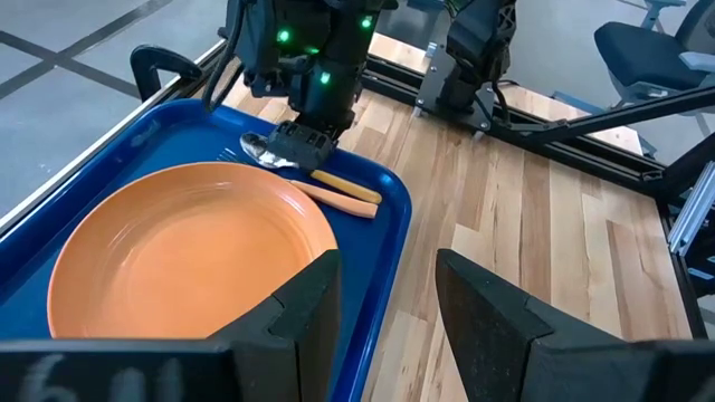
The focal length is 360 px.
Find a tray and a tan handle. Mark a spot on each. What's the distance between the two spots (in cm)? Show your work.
Tray: at (177, 135), depth ≈ 47.2 cm
Tan handle: at (336, 182), depth ≈ 46.6 cm
Gap across the image ≈ 21.9 cm
Depth gap = 47.2 − 46.6 = 0.6 cm
Straight-line distance = √(gap across the image² + depth gap²) = √(21.9² + 0.6²) = 21.9 cm
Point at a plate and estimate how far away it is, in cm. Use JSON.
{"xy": [207, 232], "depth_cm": 39.1}
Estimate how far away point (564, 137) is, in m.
0.568
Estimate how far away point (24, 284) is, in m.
0.331
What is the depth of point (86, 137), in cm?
152.7
